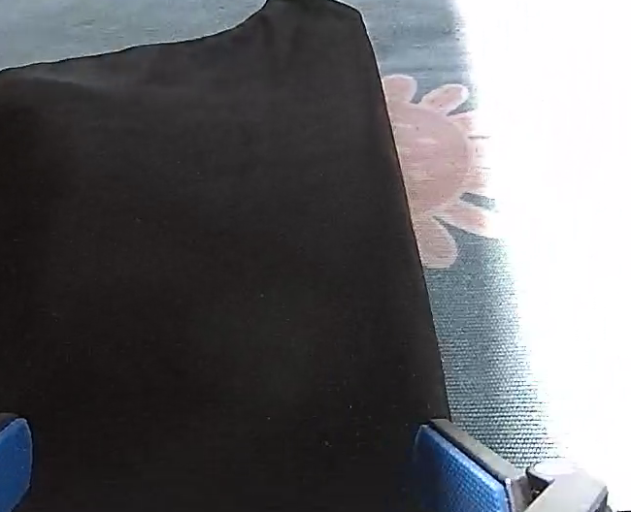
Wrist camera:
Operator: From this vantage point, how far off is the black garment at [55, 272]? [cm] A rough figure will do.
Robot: Roughly 23 centimeters
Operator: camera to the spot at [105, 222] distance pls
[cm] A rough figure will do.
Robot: Roughly 24 centimeters
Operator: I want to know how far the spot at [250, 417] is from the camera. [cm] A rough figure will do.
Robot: Roughly 21 centimeters
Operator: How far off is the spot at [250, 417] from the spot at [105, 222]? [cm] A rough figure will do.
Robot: Roughly 9 centimeters
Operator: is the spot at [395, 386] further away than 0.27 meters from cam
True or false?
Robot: False
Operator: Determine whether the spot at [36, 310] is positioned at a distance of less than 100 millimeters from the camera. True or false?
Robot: False
